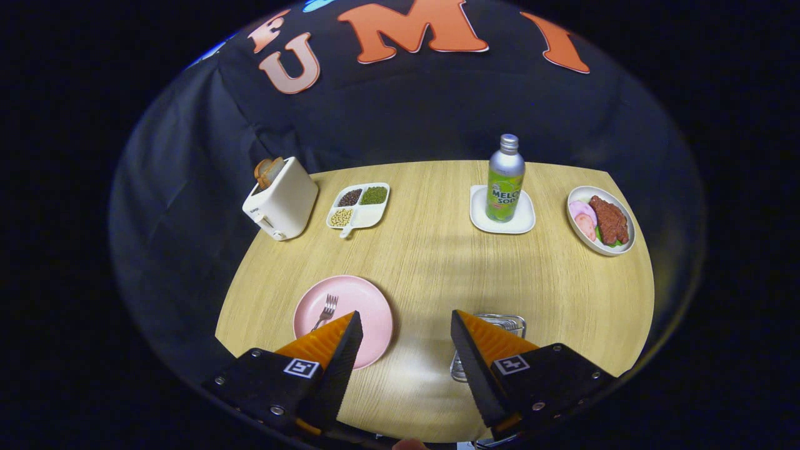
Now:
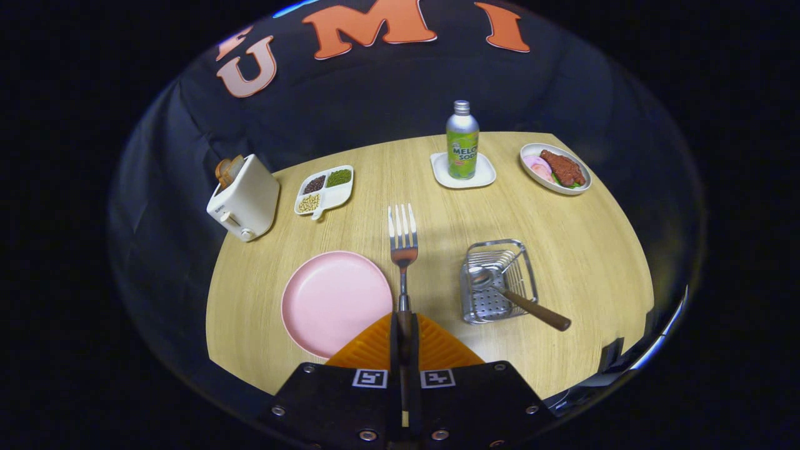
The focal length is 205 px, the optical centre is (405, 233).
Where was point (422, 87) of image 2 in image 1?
[475, 105]
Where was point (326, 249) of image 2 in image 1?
[347, 269]
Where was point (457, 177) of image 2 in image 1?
[493, 218]
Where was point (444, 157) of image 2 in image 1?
[483, 193]
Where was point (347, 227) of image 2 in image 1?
[372, 251]
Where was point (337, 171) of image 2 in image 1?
[374, 187]
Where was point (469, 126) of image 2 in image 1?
[514, 168]
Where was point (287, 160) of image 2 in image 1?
[332, 161]
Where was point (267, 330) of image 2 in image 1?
[277, 329]
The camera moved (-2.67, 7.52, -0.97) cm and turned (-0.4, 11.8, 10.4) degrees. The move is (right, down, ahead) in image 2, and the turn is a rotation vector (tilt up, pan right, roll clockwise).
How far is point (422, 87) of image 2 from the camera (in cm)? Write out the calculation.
Match in image 1: (475, 105)
Lens distortion: too large to triangulate
Depth ≈ 46.6 cm
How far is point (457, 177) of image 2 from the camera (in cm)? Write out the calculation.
Match in image 1: (493, 218)
Lens distortion: too large to triangulate
Depth ≈ 41.2 cm
